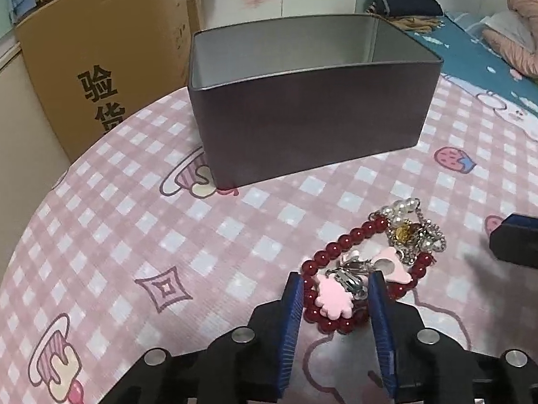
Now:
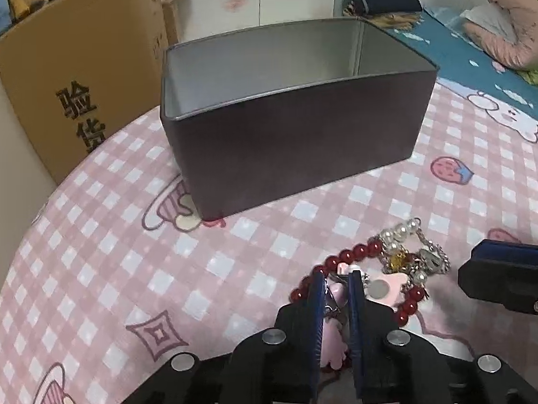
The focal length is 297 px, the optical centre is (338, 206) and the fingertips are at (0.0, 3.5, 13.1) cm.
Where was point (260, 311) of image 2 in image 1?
[262, 271]
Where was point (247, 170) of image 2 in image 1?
[262, 143]
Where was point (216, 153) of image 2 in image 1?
[235, 124]
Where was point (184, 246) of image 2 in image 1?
[197, 211]
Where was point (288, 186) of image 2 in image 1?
[299, 162]
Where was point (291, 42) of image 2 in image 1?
[310, 31]
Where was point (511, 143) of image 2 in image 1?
[516, 140]
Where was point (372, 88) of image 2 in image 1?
[380, 74]
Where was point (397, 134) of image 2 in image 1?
[403, 121]
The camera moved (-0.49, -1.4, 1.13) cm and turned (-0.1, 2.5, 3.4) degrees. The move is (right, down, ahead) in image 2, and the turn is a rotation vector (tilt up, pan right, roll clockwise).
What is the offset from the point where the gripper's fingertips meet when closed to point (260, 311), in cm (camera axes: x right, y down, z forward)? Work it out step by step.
Match in image 1: (262, 271)
Lens distortion: too large to triangulate
Depth by eye ~ 12.5 cm
Right of the camera ~ -3.5 cm
Down from the camera ~ 4.7 cm
Offset = (right, down, depth) - fingertips = (-3.5, 4.7, 12.5) - (0.0, 3.5, 13.1) = (-3.5, 1.2, -0.6) cm
Would the fingertips close on that exact spot? maybe
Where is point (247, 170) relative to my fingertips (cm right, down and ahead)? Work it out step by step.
Match in image 1: (262, 143)
Lens distortion: too large to triangulate
Depth by eye ~ 13.7 cm
Right of the camera ~ -4.4 cm
Down from the camera ~ -1.7 cm
Offset = (right, down, depth) - fingertips = (-4.4, -1.7, 13.7) - (0.0, 3.5, 13.1) = (-4.4, -5.2, 0.6) cm
Would the fingertips close on that exact spot? no
